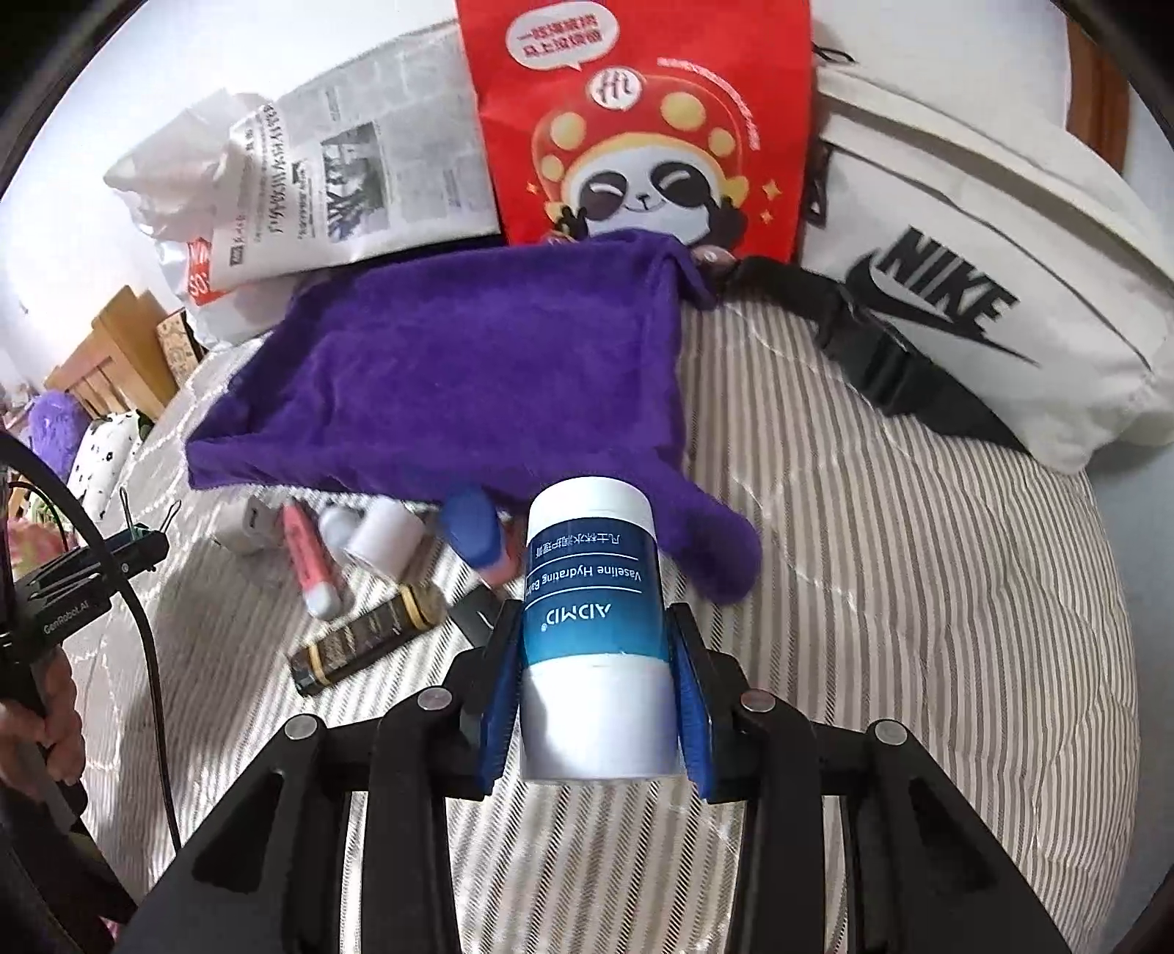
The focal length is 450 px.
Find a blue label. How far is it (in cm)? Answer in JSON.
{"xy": [593, 571], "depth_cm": 9.5}
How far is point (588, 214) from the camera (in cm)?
28.3
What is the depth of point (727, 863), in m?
0.116
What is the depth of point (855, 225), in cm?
22.0
